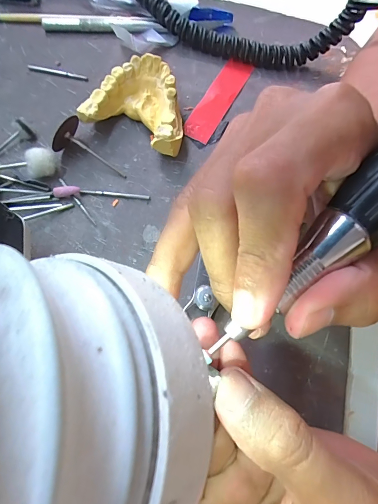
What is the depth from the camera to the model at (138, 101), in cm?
21.5
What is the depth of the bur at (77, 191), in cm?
20.5
